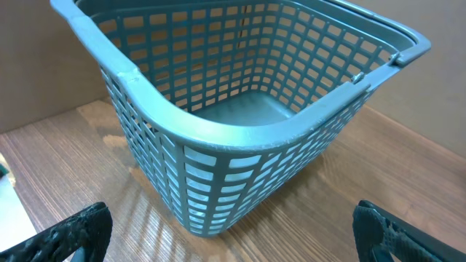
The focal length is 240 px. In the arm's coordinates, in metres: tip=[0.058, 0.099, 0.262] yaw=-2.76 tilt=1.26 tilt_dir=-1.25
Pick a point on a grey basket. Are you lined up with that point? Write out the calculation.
Grey basket: at (240, 138)
Where the gripper would land if lowered vertically: below the image
Offset right in the image ≈ 0.005 m
Offset up in the image ≈ 0.043 m
Image right, in the arm's axes = (cos(yaw), sin(yaw)) = (cos(-2.76), sin(-2.76)) = (-0.928, -0.372)
Image up, in the arm's axes = (-sin(yaw), cos(yaw)) = (0.372, -0.928)
Move = offset right × image right + offset up × image up = 0.005 × (-0.928, -0.372) + 0.043 × (0.372, -0.928) = (0.011, -0.042) m
Target = tip + move = (0.058, 0.099) + (0.011, -0.042) = (0.069, 0.057) m
Distance to move = √(0.011² + (-0.042)²) = 0.043 m
Lined up (within 0.02 m)? 0.043 ≥ 0.02, so no
